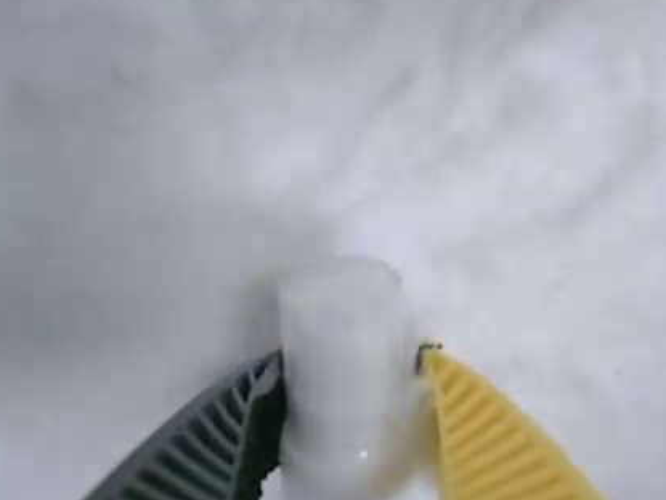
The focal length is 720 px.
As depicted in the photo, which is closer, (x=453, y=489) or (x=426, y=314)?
(x=453, y=489)

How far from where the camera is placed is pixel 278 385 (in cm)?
12.2

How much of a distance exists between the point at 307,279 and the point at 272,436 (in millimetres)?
30

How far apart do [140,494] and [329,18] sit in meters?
0.08

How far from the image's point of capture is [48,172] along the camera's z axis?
0.440 feet

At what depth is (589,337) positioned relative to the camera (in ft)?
0.46

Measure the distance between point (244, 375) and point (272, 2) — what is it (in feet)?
0.20

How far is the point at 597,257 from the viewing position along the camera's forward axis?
0.14 m

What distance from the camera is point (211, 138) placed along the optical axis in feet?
0.43

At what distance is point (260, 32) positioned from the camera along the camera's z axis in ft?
0.41

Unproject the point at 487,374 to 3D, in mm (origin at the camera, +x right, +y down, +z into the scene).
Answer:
(31, 25, 145)

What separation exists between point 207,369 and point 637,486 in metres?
0.10

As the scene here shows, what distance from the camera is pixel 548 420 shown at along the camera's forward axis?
14.8 cm

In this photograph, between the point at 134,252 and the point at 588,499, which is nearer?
the point at 588,499

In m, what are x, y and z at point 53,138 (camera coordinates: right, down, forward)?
(-0.049, -0.020, 0.132)

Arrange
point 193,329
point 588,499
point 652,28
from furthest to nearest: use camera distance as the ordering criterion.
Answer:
point 193,329 > point 652,28 > point 588,499

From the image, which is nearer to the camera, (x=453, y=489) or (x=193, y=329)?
(x=453, y=489)

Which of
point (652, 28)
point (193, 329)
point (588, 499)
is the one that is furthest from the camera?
point (193, 329)

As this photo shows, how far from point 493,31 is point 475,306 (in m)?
0.05

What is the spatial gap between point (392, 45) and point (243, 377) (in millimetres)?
62

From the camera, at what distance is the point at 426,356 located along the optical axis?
13.0 cm

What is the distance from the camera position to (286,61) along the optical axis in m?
0.12

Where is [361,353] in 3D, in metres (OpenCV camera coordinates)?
(0.005, 0.017, 0.119)
